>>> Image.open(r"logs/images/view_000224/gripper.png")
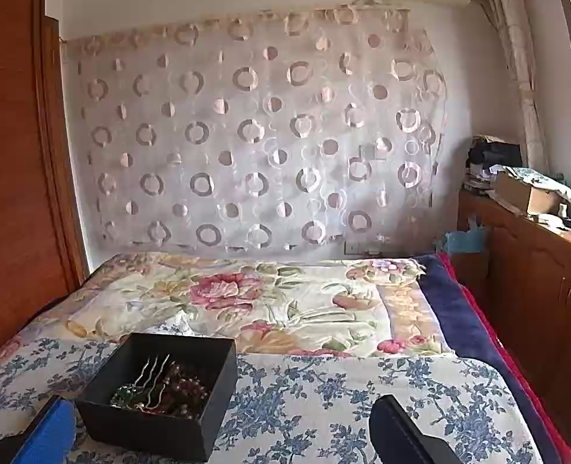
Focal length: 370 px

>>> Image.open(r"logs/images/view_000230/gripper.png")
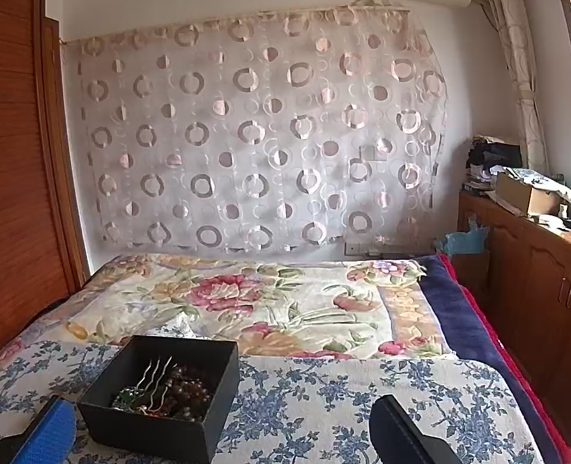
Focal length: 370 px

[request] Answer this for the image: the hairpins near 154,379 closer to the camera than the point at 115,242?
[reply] Yes.
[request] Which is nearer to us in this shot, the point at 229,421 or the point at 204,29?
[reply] The point at 229,421.
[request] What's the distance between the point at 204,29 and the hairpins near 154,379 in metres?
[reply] Approximately 2.17 metres.
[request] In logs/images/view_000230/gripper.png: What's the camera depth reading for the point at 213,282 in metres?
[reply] Approximately 1.38 metres.
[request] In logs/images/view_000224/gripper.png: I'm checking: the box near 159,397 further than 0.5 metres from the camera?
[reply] No.
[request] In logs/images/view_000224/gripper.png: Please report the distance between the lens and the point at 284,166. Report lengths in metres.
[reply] Approximately 2.17 metres.
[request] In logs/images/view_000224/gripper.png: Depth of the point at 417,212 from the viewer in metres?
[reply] Approximately 2.17 metres.
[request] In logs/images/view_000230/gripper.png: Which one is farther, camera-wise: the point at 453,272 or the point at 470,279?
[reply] The point at 470,279.
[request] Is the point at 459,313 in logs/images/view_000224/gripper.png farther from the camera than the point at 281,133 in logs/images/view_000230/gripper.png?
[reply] No.
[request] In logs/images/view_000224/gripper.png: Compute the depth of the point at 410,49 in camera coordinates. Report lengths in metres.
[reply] Approximately 1.94 metres.
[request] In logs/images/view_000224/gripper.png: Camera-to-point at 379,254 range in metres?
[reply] Approximately 2.25 metres.
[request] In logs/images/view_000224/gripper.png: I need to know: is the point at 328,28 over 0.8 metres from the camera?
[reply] Yes.
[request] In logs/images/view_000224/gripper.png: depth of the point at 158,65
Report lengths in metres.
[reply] Approximately 2.01 metres.
